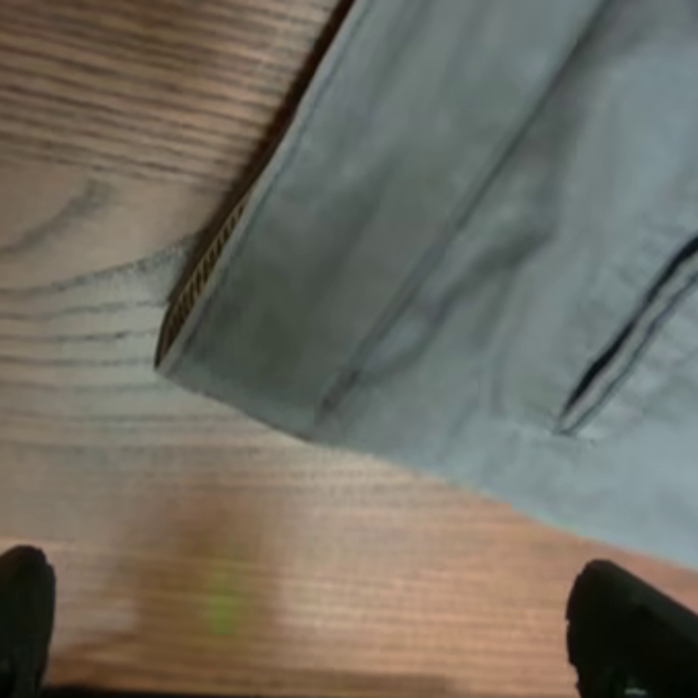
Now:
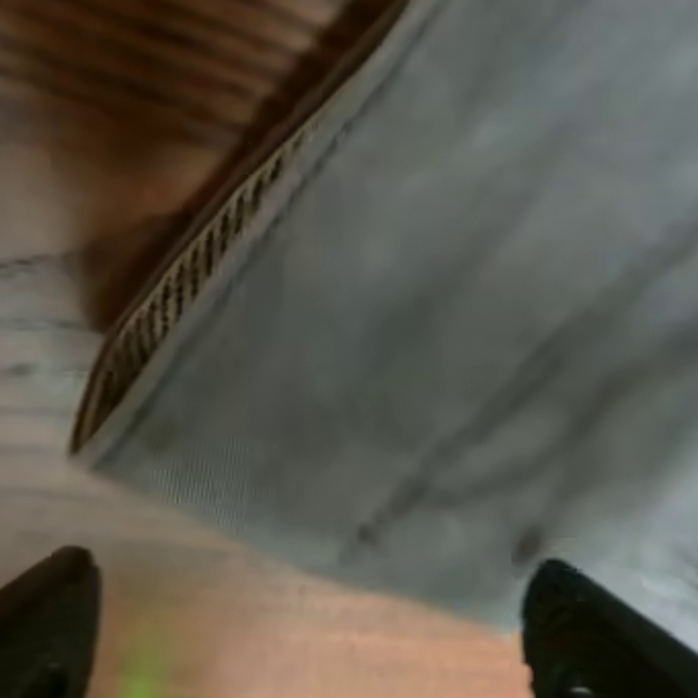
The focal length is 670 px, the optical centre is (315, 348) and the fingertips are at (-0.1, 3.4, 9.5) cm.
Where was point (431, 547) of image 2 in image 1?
[370, 410]
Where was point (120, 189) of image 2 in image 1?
[168, 223]
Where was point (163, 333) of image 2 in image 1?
[197, 298]
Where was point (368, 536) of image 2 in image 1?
[329, 405]
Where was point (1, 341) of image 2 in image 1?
[107, 318]
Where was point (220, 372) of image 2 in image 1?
[235, 320]
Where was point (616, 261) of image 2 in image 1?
[431, 229]
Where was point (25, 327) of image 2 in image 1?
[121, 308]
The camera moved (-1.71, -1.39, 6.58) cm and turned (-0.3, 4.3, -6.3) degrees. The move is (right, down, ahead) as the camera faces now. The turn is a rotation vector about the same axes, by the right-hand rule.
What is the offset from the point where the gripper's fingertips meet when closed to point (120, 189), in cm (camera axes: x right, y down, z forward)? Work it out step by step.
Same point in image 1: (168, 223)
Lens distortion: small, but the parallax is too slight for a reliable depth
Depth ≈ 8.5 cm
Right of the camera = (x − centre x) × depth / focal length = (120 − 315) × 8.5 / 670 = -2.5 cm
Down from the camera = (y − centre y) × depth / focal length = (189 − 348) × 8.5 / 670 = -2.0 cm
Offset = (right, down, depth) − fingertips = (-2.5, -2.0, 8.5) − (-0.1, 3.4, 9.5) = (-2.4, -5.4, -1.0) cm
If I closed now, would that point be between the fingertips? no
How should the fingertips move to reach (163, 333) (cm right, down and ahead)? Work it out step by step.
Same point in image 1: (197, 298)
Lens distortion: small
With the camera's turn undone = (197, 298) rotated by (0.3, -4.3, 6.3) degrees = (151, 278)
Shift in y = 278 − 333 = -55 px
Pixels from centre = 278 − 348 = -70 px
Depth = (focal length × move down − pixels from centre × move ahead) / shift = (670 × (-1.39) − (-70) × 6.58) / (-55) = (-931.3 − (-460.6)) / (-55) = -470.7 / (-55) = 8.6 cm
Right of the camera = (x − centre x) × depth / focal length = (163 − 315) × 8.6 / 670 = -2.0 cm
Down from the camera = (y − centre y) × depth / focal length = (333 − 348) × 8.6 / 670 = -0.2 cm
Offset = (right, down, depth) − fingertips = (-2.0, -0.2, 8.6) − (-0.1, 3.4, 9.5) = (-1.9, -3.6, -0.9) cm
If I closed now, would that point be between the fingertips? no
